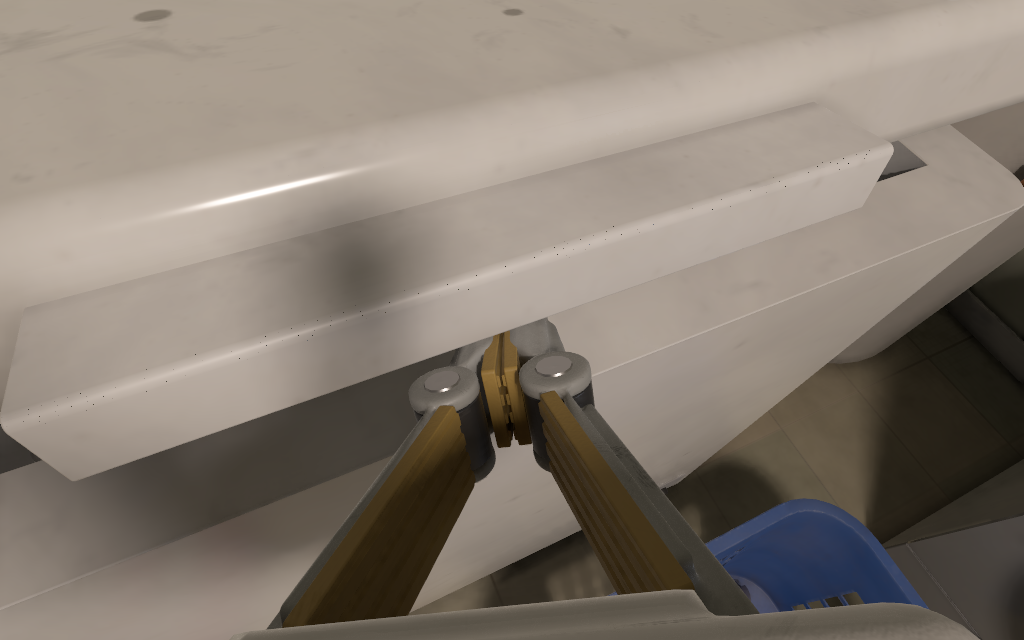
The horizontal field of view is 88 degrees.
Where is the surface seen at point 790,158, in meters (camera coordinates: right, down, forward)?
(0.085, -0.049, 0.161)

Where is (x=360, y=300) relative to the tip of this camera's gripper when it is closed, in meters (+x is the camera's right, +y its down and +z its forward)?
(-0.034, -0.009, -0.051)

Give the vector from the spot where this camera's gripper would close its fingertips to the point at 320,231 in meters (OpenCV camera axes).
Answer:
(-0.050, -0.028, -0.034)

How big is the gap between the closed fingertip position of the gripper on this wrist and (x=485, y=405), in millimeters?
36

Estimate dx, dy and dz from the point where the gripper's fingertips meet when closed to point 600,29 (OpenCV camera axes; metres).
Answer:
(0.031, -0.105, 0.010)

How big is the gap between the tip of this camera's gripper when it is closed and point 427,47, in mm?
97

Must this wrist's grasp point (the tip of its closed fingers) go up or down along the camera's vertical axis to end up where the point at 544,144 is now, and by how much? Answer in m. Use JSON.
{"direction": "up", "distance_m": 0.055}

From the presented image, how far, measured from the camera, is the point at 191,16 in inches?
7.61

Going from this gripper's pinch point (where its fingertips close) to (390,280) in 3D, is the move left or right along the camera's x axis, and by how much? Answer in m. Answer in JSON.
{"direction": "left", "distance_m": 0.028}

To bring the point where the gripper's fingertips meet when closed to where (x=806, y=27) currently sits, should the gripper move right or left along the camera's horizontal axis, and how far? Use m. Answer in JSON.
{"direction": "right", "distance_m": 0.102}

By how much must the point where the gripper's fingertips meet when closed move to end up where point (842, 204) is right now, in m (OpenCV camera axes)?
(0.110, -0.043, 0.003)

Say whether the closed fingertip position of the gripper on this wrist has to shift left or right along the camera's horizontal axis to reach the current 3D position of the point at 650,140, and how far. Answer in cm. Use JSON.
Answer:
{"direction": "right", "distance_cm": 4.4}

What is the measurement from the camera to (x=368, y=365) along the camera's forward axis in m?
0.131

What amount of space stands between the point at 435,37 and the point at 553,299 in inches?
4.05

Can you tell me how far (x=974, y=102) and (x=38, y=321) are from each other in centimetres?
34.3

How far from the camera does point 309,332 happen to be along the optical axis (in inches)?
4.58

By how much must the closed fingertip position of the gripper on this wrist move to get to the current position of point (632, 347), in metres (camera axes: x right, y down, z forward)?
(0.069, 0.011, 0.127)

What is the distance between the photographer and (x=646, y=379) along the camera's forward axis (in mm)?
338

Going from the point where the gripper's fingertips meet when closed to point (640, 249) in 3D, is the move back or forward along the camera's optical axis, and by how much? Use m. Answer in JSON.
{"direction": "back", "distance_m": 0.027}
